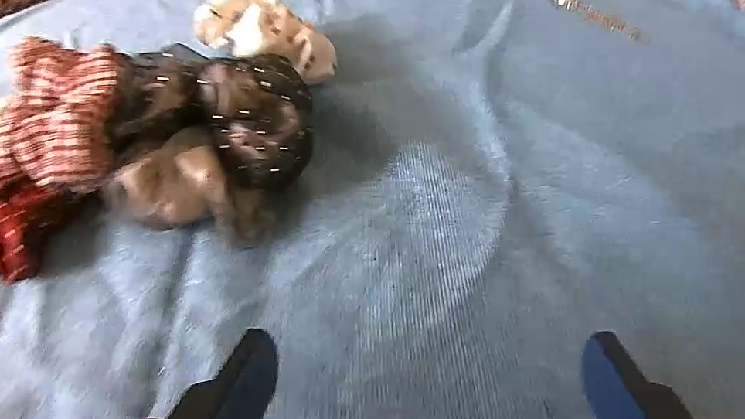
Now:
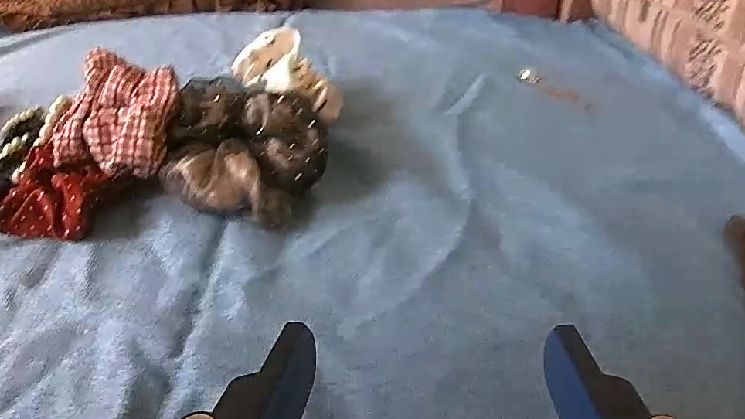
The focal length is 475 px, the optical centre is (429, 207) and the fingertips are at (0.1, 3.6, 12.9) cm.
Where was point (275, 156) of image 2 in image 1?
[242, 146]
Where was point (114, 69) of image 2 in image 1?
[41, 62]
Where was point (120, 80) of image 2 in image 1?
[48, 74]
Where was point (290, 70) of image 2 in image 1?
[262, 24]
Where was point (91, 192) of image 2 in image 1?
[33, 218]
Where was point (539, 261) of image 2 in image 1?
[598, 259]
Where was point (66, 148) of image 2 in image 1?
[0, 168]
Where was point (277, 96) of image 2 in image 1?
[241, 62]
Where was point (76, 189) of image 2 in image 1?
[14, 220]
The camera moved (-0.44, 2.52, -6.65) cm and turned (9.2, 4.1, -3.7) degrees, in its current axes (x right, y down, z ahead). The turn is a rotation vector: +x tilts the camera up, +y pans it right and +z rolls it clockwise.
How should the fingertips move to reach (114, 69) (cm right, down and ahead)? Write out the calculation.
In image 1: (41, 62)
Lens distortion: too large to triangulate
Depth ≈ 22.0 cm
Right of the camera ≈ -18.0 cm
Down from the camera ≈ -7.9 cm
From the fingertips = (right, down, depth) - fingertips = (-18.0, -7.9, 22.0) - (0.1, 3.6, 12.9) = (-18.1, -11.5, 9.1) cm
If I closed now, would that point be between the fingertips? no
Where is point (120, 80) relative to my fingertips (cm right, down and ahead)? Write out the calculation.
In image 1: (48, 74)
Lens distortion: too large to triangulate
Depth ≈ 22.0 cm
Right of the camera ≈ -17.5 cm
Down from the camera ≈ -7.2 cm
From the fingertips = (right, down, depth) - fingertips = (-17.5, -7.2, 22.0) - (0.1, 3.6, 12.9) = (-17.6, -10.8, 9.1) cm
If I closed now, would that point be between the fingertips? no
